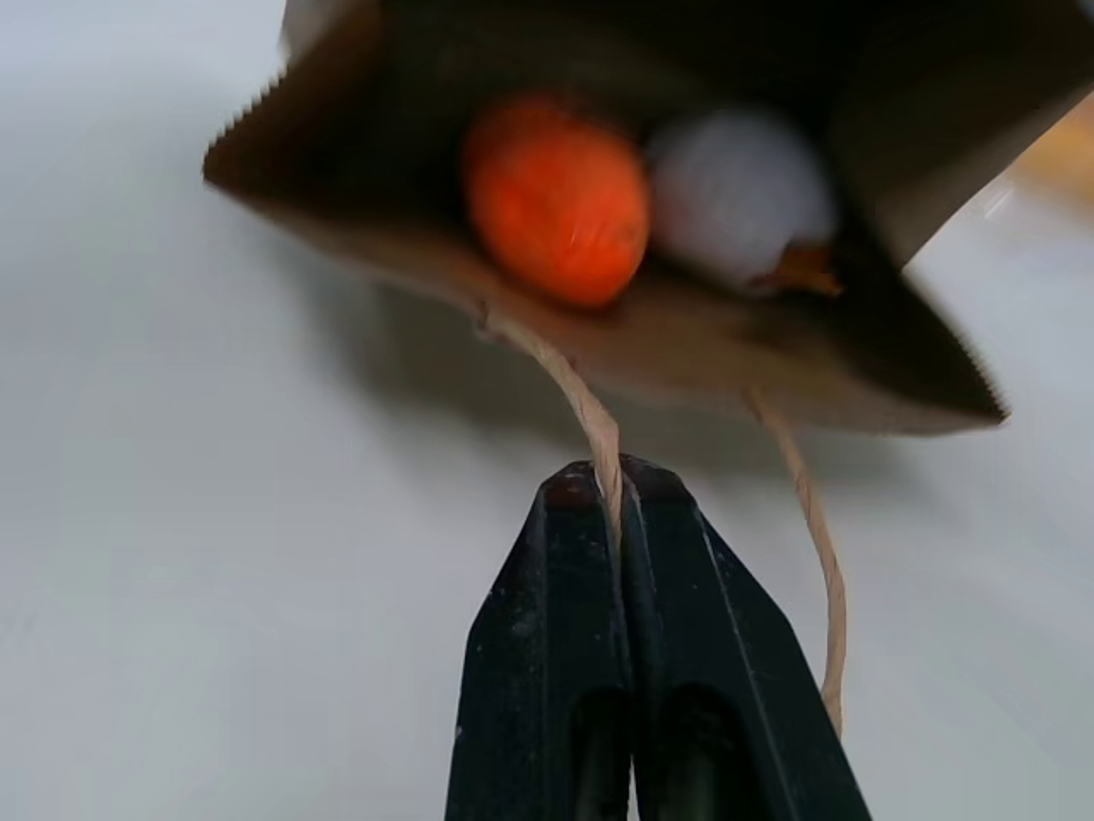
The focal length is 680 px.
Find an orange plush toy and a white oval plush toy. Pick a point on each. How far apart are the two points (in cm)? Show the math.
Orange plush toy: at (552, 183), depth ≈ 18.6 cm
White oval plush toy: at (746, 212), depth ≈ 20.6 cm
Gap in the image plane ≈ 6.0 cm
Depth gap = 20.6 - 18.6 = 2.0 cm
Total distance = √(gap in the image plane² + depth gap²) = √(6.0² + 2.0²) = 6.3 cm
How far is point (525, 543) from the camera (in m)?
0.072
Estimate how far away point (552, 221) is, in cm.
18.4
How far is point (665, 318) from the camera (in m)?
0.195
